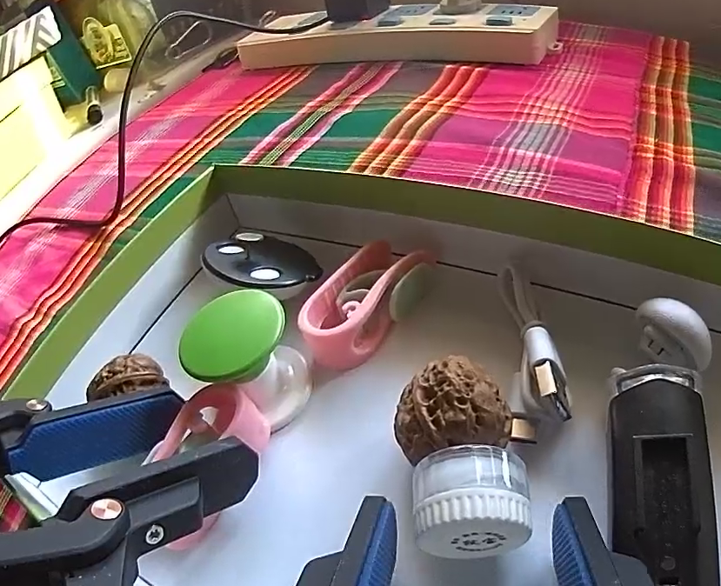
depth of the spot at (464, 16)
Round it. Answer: 14 inches
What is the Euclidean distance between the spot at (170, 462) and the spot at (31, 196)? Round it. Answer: 15 inches
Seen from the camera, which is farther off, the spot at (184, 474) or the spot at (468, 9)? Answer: the spot at (468, 9)
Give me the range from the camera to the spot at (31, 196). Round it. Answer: 15 inches
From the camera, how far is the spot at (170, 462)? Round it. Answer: 5 inches
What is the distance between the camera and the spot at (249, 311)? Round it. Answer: 6 inches
